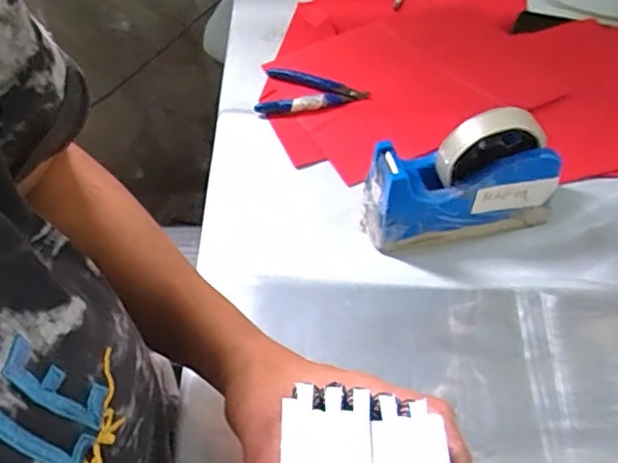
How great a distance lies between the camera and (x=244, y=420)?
0.867 feet

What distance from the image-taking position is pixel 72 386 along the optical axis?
0.210m

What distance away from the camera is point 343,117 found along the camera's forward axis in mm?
630

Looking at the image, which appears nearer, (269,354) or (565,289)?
(269,354)

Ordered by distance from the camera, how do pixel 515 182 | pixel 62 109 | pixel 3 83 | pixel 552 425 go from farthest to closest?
1. pixel 515 182
2. pixel 552 425
3. pixel 62 109
4. pixel 3 83

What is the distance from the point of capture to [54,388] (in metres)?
0.203

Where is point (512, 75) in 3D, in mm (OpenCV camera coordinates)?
(219, -168, 635)

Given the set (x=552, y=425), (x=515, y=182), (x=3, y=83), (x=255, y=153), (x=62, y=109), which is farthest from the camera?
(x=255, y=153)

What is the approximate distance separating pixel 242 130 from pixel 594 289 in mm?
376

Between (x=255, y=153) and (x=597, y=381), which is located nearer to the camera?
(x=597, y=381)

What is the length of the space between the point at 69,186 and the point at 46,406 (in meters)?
0.181

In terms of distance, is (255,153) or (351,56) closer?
(255,153)

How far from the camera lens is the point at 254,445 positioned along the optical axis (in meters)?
0.250

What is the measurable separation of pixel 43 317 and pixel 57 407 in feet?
0.103

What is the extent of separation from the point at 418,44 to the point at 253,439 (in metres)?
0.560

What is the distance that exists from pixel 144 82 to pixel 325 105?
60.4 centimetres

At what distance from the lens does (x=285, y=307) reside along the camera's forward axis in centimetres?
50.0

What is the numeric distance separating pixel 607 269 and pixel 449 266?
13.3 cm

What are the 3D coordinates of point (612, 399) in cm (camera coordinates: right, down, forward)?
(24.1, 13.3, 46.7)

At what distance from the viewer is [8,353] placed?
18.7 cm

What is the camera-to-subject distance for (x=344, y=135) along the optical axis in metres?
0.620

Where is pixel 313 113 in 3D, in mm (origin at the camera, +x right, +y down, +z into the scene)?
(5, -126, 630)

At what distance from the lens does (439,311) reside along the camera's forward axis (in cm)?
48.0
